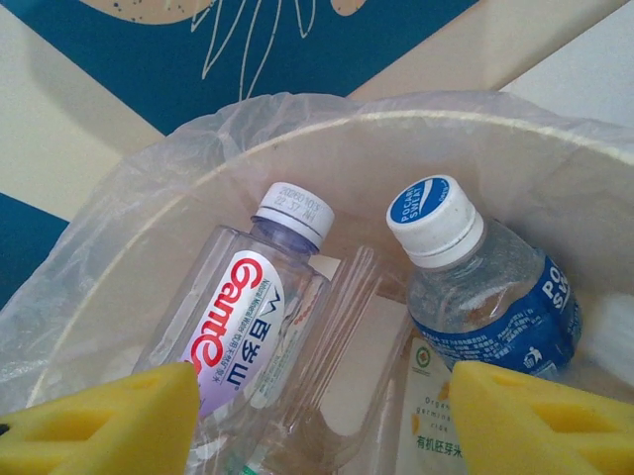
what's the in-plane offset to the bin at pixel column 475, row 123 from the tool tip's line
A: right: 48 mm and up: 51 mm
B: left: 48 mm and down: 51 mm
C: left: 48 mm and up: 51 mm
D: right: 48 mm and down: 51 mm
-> A
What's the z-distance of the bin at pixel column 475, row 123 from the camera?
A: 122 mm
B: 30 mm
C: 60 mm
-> A
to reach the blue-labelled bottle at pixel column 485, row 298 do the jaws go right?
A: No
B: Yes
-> B
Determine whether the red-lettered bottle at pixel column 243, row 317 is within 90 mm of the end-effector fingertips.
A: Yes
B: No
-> A
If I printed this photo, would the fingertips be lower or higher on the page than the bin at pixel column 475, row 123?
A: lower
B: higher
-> A
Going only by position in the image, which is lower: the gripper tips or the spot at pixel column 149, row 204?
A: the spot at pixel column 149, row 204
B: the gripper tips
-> B
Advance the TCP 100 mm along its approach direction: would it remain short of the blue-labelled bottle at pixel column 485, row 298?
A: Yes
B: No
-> B
